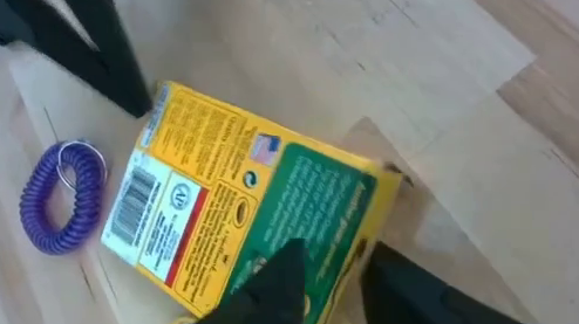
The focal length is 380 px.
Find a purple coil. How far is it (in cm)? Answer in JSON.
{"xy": [53, 241], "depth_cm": 17.6}
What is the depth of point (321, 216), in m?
0.114
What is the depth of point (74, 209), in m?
0.170
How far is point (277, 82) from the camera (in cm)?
15.0
